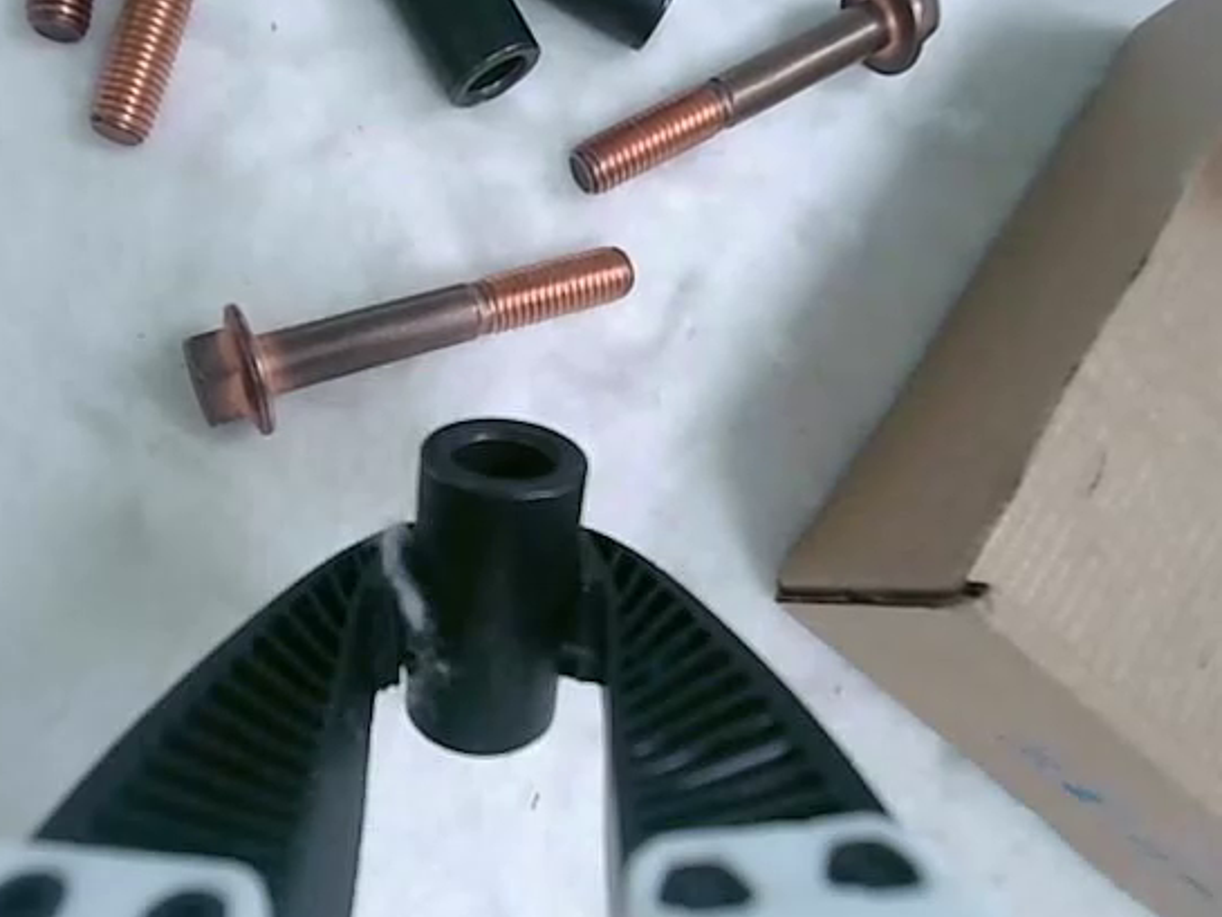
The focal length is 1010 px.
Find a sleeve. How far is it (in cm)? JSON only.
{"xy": [501, 523], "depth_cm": 11.0}
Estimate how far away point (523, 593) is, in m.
0.115
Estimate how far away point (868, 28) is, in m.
0.186
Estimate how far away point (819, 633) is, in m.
0.177
